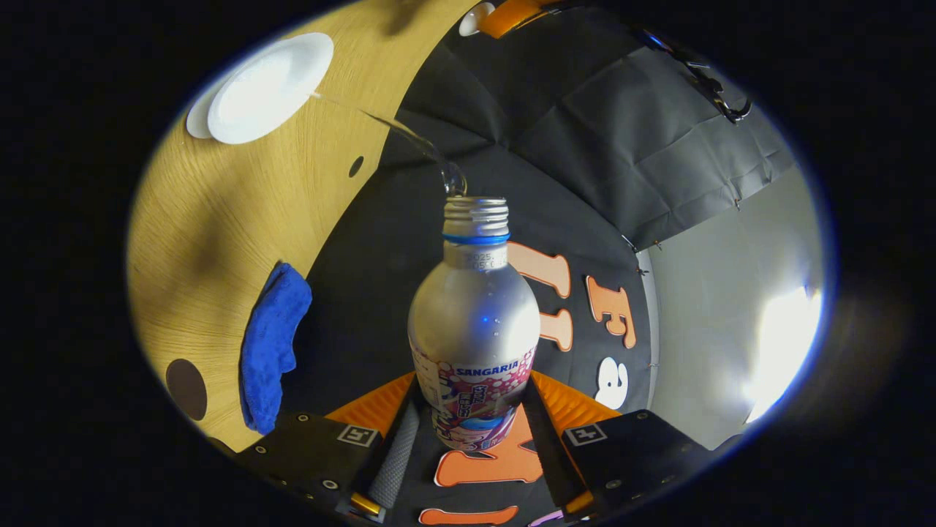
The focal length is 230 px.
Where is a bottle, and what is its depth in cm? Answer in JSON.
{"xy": [472, 328], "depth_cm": 8.1}
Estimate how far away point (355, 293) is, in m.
0.362
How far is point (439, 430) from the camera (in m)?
0.121
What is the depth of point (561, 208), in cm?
81.9
